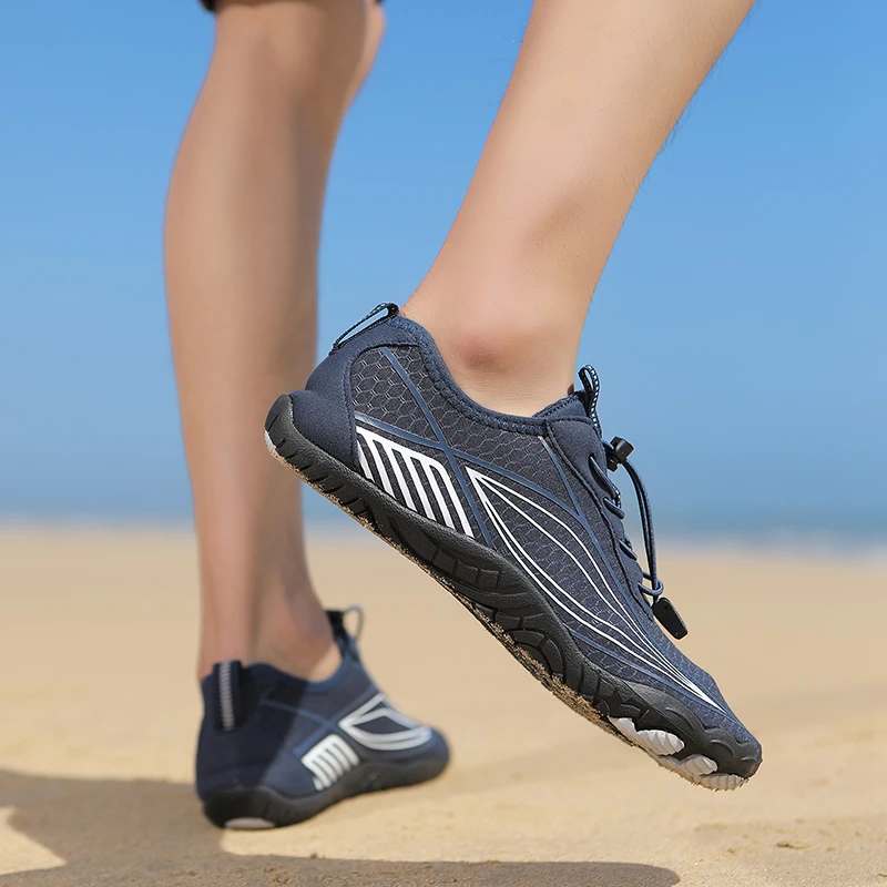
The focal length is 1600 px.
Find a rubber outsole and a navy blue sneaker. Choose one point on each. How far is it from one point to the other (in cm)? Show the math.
Rubber outsole: at (521, 618), depth ≈ 72.9 cm
Navy blue sneaker: at (515, 534), depth ≈ 73.7 cm
Gap in the image plane ≈ 3.8 cm
Depth gap = 73.7 - 72.9 = 0.8 cm
Distance = √(gap in the image plane² + depth gap²) = √(3.8² + 0.8²) = 3.9 cm
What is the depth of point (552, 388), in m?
0.757
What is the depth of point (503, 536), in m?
0.734
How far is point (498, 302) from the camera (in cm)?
72.8
